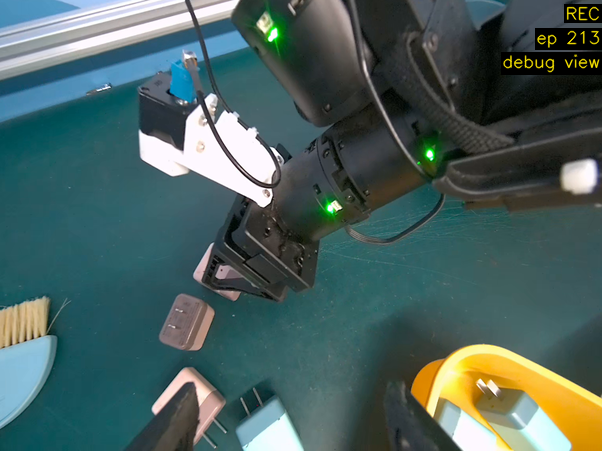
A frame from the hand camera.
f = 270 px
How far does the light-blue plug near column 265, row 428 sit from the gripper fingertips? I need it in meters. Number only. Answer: 0.153
